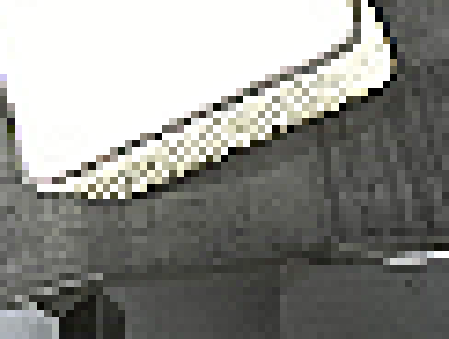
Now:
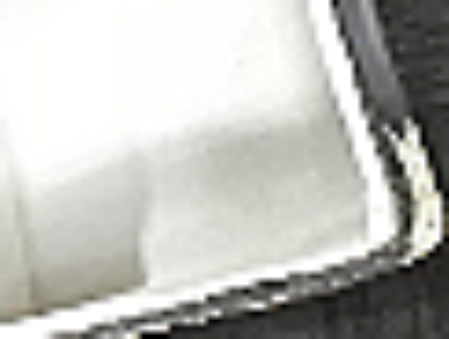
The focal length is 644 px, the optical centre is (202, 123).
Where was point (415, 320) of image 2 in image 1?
[379, 133]
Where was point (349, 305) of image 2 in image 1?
[334, 132]
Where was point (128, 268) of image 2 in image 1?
hidden
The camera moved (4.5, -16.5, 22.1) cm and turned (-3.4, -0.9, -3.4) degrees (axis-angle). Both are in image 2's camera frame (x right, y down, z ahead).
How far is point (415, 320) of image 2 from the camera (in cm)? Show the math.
In image 1: (379, 133)
Lens distortion: small
With the camera's turn undone = (379, 133) rotated by (3.4, 0.9, 3.4) degrees = (390, 106)
Disparity in y = 106 − 320 = -214 px
Pixels from centre = 106 − 123 = -17 px
Depth = (focal length × move down − pixels from centre × move ahead) / disparity = (644 × (-16.5) − (-17) × 22.1) / (-214) = (-10626 − (-375.7)) / (-214) = -10250.3 / (-214) = 47.9 cm
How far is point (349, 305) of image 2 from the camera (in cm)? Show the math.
In image 1: (334, 132)
Lens distortion: small
With the camera's turn undone = (334, 132) rotated by (3.4, 0.9, 3.4) degrees = (345, 102)
Disparity in y = 102 − 305 = -203 px
Pixels from centre = 102 − 123 = -21 px
Depth = (focal length × move down − pixels from centre × move ahead) / disparity = (644 × (-16.5) − (-21) × 22.1) / (-203) = (-10626 − (-464.1)) / (-203) = -10161.9 / (-203) = 50.1 cm
